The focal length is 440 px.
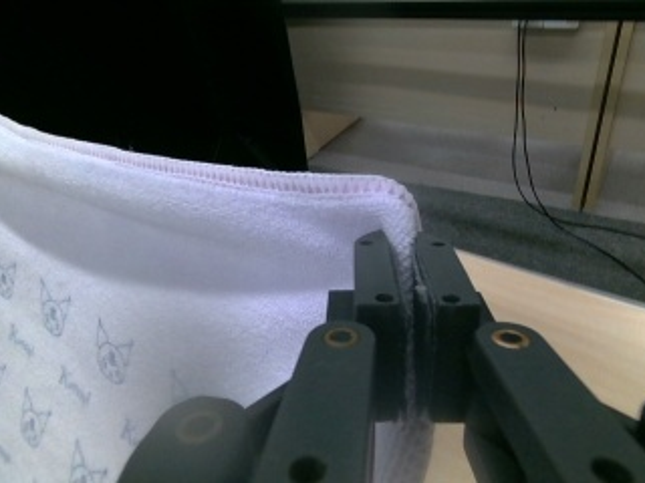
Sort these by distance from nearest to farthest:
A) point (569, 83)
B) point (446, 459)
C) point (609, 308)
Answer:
point (446, 459) → point (609, 308) → point (569, 83)

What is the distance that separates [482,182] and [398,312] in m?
1.658

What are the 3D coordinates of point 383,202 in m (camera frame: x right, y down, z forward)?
(0.015, -0.009, 0.105)

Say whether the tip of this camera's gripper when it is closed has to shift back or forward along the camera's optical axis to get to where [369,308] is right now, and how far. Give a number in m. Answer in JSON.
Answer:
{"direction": "back", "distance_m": 0.035}

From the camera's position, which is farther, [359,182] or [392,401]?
[359,182]

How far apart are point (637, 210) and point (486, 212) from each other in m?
0.470

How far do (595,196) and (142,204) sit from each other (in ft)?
4.934

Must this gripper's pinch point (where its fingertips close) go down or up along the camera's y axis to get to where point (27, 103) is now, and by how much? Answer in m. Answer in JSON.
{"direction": "up", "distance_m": 0.297}

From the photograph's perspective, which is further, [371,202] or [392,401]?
[371,202]

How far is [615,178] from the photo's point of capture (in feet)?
4.379

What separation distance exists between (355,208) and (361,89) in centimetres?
163.1

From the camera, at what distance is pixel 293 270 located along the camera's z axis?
12.5cm

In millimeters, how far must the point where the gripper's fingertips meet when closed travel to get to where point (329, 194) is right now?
27

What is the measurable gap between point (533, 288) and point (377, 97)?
136.0 cm

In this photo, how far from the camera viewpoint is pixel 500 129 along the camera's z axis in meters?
1.384

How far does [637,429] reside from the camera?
5.4 centimetres

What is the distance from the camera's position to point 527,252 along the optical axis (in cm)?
128.8

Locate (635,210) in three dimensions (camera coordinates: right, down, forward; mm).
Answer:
(1007, -101, 1318)

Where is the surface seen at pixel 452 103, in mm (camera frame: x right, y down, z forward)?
(438, -464, 1437)

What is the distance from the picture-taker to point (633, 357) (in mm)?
305

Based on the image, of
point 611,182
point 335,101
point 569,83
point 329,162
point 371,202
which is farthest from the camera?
point 329,162

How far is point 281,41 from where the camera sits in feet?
4.426

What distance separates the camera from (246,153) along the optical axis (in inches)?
56.79

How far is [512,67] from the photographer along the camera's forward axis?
4.084 ft

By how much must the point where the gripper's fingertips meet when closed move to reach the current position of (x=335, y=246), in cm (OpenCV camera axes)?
(-1.5, -0.7, 0.3)

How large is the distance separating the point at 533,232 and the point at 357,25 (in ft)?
2.979

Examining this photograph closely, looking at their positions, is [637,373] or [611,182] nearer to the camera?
[637,373]
